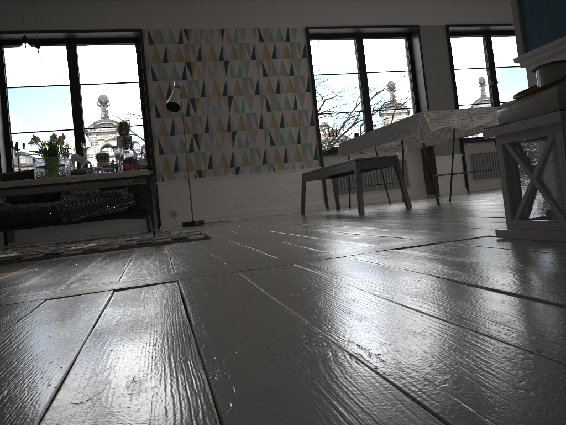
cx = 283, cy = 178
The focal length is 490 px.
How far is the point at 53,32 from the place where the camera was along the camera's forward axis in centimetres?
616

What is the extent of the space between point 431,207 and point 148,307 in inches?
128

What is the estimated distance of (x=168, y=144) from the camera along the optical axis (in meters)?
6.45

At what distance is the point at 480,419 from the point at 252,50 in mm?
6786

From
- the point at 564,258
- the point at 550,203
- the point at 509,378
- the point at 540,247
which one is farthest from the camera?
the point at 550,203

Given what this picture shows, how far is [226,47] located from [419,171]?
3501 millimetres

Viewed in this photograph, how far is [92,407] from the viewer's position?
475 millimetres

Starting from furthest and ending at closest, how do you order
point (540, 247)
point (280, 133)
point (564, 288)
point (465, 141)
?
1. point (465, 141)
2. point (280, 133)
3. point (540, 247)
4. point (564, 288)

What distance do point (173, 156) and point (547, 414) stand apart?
633cm

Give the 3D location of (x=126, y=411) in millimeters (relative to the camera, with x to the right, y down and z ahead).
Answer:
(-145, 216, 454)

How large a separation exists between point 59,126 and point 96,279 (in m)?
37.1

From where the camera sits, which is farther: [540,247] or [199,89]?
[199,89]

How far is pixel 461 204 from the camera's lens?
379 cm

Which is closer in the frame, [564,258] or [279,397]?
[279,397]

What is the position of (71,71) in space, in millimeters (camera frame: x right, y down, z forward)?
(-2767, -1404, 6401)

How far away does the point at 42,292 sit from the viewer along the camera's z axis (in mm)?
1338

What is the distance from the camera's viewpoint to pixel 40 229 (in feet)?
20.5

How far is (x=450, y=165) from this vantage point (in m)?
7.48

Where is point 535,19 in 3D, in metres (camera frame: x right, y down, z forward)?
(0.87, -0.55, 1.68)

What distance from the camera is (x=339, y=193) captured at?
23.7 ft

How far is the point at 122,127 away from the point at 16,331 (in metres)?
5.75

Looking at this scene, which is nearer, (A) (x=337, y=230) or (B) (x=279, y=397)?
(B) (x=279, y=397)

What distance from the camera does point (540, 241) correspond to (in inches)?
50.2
